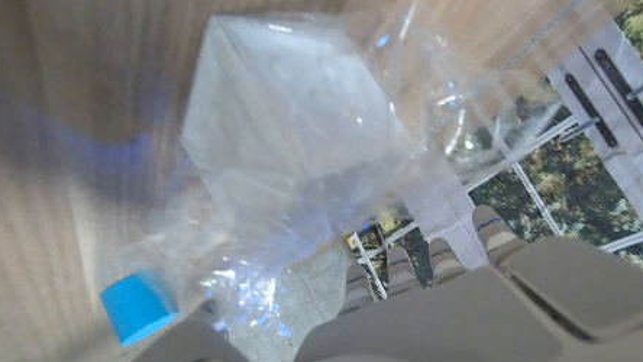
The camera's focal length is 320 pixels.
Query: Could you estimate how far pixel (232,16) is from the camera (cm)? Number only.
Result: 9.7
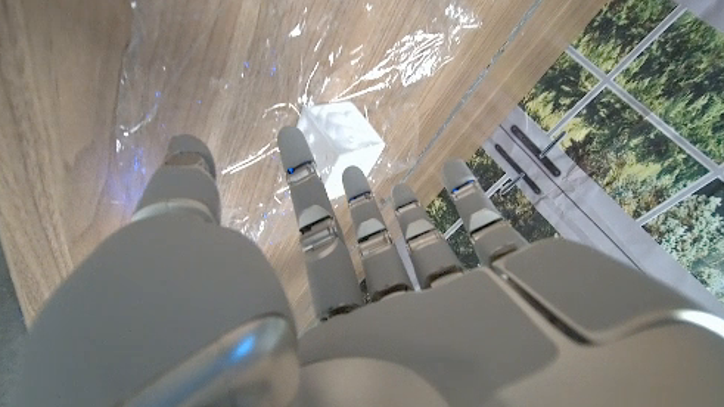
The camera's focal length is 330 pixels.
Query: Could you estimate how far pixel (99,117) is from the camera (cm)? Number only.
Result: 16.2
